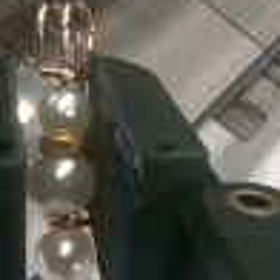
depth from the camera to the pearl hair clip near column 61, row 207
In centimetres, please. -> 9.7
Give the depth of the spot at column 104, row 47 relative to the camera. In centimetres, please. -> 24.2
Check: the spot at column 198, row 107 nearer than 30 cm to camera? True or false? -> true
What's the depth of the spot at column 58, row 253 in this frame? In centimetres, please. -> 9.5
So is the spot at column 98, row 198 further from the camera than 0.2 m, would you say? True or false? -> false
